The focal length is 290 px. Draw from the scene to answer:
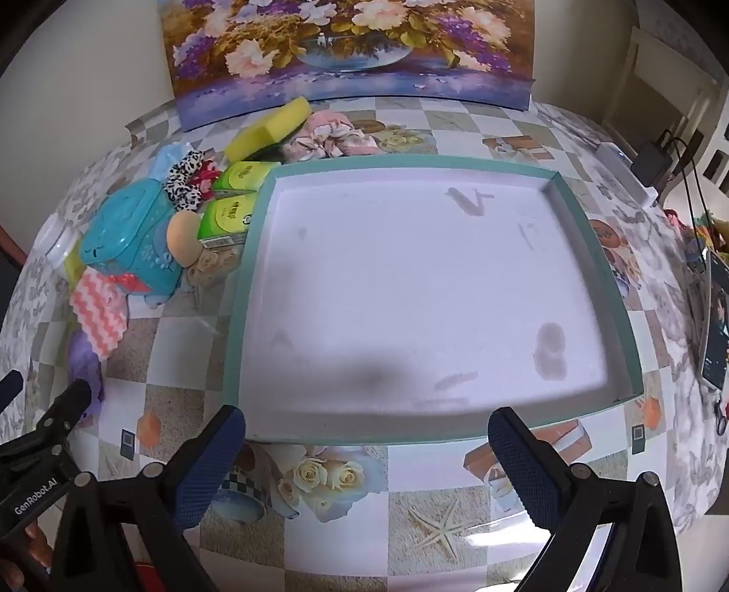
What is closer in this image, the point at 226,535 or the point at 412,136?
the point at 226,535

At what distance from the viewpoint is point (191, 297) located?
228 mm

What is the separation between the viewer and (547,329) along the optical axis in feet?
0.630

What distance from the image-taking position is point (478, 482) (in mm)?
148

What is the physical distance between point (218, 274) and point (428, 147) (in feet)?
0.854

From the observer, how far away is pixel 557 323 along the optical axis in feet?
0.636

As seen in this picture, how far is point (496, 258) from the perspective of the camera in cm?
22.3

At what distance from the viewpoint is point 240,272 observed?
19.7 cm

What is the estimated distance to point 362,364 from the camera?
0.189 metres

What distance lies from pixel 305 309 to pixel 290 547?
0.170m

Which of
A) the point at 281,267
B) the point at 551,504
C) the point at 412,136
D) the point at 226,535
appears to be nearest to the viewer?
the point at 551,504

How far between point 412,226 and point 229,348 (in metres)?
0.172

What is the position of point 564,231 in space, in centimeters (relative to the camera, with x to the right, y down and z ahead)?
(19.8, -6.9, 23.7)

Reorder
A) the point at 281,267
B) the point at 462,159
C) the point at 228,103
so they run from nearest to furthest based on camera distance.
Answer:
the point at 281,267 → the point at 462,159 → the point at 228,103

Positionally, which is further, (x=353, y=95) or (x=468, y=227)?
(x=353, y=95)

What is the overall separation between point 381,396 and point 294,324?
3.14 inches

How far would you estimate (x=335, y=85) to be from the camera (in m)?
0.366

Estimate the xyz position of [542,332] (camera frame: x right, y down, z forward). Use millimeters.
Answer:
(135, 25, 191)

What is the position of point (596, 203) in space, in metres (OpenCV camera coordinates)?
(0.280, -0.120, 0.262)

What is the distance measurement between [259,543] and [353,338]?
16.1 centimetres

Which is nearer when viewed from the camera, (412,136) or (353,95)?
(412,136)

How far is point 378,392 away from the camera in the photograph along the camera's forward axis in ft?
0.590

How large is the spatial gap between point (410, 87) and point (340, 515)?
0.517m
